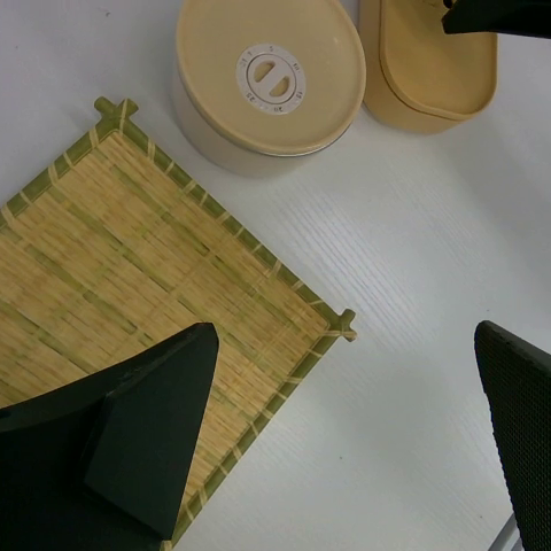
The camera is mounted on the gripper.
Determine the left-right offset of the round lid near column 272, row 71 from the fingertips. Use mm. Return JSON. Use signs: + is right. Answer: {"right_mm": -42}
fingertips to the round lid near column 272, row 71, forward component along the approach axis only, in mm? Return JSON. Answer: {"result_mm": 183}
